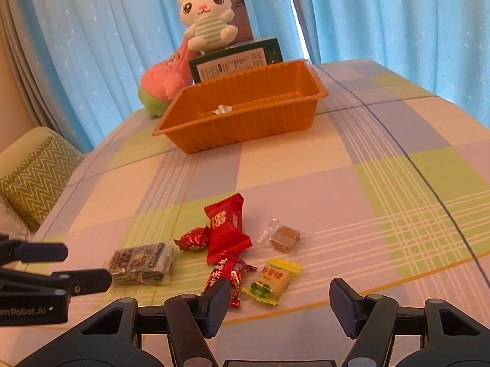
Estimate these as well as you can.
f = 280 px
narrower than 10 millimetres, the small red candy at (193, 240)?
no
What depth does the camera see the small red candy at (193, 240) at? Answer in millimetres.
265 millimetres
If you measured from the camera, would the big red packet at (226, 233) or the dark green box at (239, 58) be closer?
the big red packet
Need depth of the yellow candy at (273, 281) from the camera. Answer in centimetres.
21.7 centimetres
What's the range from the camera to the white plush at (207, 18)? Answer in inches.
19.7 inches
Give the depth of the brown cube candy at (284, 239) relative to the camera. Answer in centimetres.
25.2 centimetres
